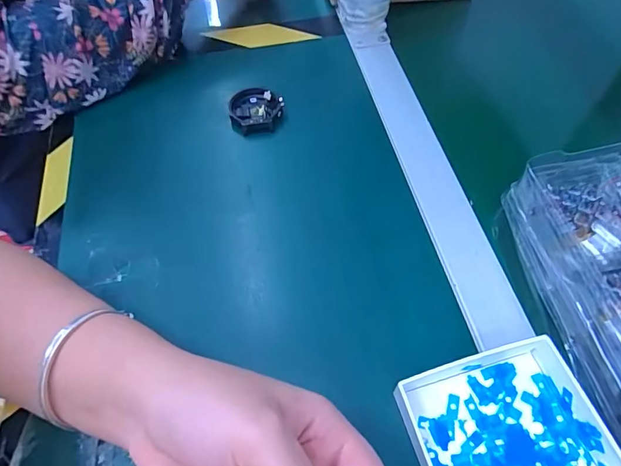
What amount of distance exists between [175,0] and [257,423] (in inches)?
16.62

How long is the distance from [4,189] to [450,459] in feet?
2.128

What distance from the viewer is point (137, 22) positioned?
0.413 metres

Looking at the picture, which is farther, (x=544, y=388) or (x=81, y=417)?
(x=544, y=388)

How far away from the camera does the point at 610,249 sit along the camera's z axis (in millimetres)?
278

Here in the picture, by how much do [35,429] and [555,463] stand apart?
30.8 centimetres

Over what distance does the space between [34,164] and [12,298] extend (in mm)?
410

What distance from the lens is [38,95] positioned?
40.0 centimetres

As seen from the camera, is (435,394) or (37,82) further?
(37,82)

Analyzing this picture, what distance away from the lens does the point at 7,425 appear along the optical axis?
265 millimetres

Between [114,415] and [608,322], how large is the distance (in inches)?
10.82

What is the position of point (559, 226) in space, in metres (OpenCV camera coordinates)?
(0.168, -0.005, 0.292)

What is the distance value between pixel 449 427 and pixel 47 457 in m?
0.241

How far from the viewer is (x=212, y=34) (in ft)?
1.587

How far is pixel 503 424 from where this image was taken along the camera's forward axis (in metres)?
0.260

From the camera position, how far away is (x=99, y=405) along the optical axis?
20.3 centimetres

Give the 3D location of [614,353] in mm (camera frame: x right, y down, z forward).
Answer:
(177, 70, 253)

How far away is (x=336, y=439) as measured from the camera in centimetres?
19.7

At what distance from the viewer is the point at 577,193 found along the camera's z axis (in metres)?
0.297

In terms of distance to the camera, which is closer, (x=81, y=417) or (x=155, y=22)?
(x=81, y=417)

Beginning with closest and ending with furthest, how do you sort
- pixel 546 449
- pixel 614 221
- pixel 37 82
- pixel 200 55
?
pixel 546 449, pixel 614 221, pixel 37 82, pixel 200 55

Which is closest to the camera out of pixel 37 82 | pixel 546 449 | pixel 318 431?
pixel 318 431

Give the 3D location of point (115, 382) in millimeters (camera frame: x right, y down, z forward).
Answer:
(-89, 69, 199)
